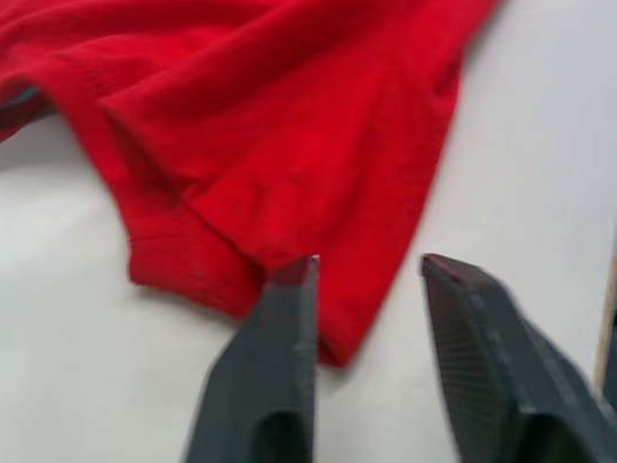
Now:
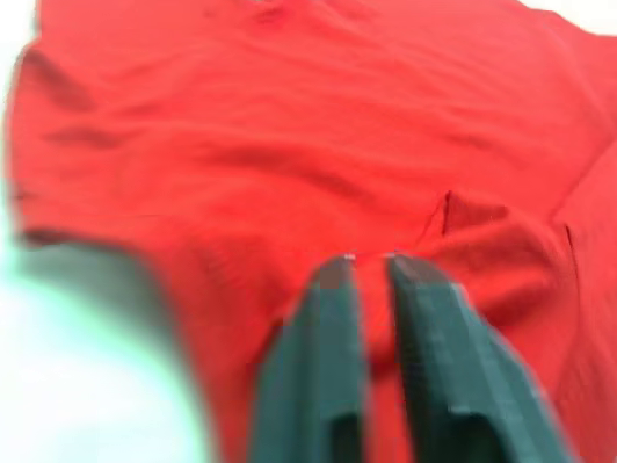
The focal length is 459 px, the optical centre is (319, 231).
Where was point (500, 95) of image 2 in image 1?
out of view
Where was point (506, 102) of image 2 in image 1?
out of view
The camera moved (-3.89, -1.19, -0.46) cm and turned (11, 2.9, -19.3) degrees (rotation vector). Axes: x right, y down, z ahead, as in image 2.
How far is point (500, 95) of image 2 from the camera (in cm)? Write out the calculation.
Match in image 1: out of view, so can't triangulate
Estimated depth: about 26.5 cm
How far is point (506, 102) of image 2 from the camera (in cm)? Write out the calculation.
Match in image 1: out of view, so can't triangulate
Estimated depth: about 26.1 cm
